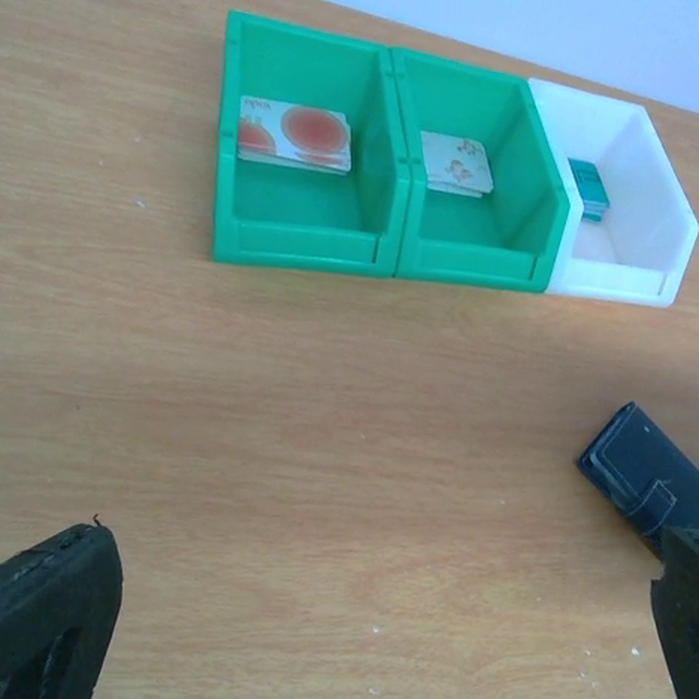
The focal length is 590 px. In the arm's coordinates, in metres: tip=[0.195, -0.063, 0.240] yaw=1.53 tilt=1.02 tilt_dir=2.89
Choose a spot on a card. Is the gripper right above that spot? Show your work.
Card: at (278, 133)
Going straight down, the gripper lands at: (230, 647)
Offset right in the image ≈ -0.016 m (as if seen from straight overhead; perspective puts the point's pixel right of the landing spot)
Offset up in the image ≈ 0.353 m
Image right, in the arm's axes = (cos(yaw), sin(yaw)) = (cos(1.53), sin(1.53)) = (0.041, 0.999)
Image up, in the arm's axes = (-sin(yaw), cos(yaw)) = (-0.999, 0.041)
Move = offset right * image right + offset up * image up = -0.016 * (0.041, 0.999) + 0.353 * (-0.999, 0.041) = (-0.353, -0.002) m
New position = tip + move = (0.195, -0.063) + (-0.353, -0.002) = (-0.158, -0.065) m
Length of the move = sqrt((-0.353)^2 + (-0.002)^2) = 0.353 m
Lined up (within 0.02 m)? 0.353 >= 0.02, so no
